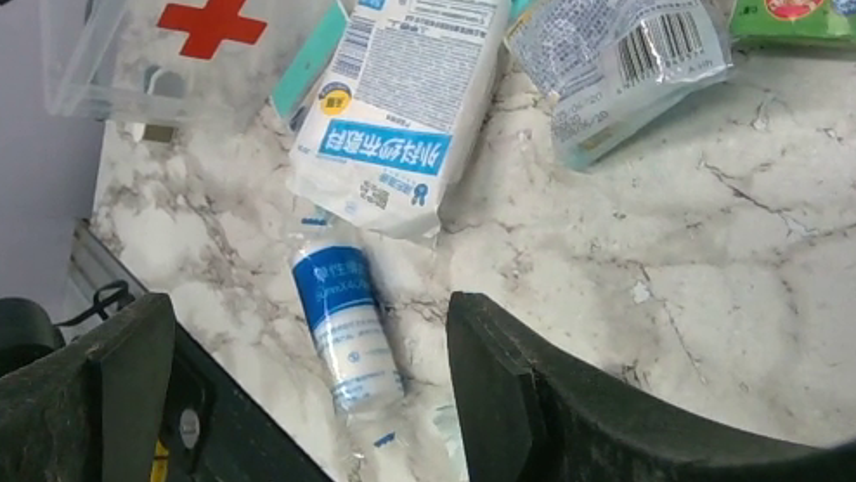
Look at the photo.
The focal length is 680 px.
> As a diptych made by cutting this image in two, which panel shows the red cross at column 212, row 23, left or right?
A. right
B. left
B.
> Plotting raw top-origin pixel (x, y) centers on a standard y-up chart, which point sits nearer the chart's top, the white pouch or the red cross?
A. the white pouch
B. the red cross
A.
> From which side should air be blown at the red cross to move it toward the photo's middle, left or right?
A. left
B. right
A.
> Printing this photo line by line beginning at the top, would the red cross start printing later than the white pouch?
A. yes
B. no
B.
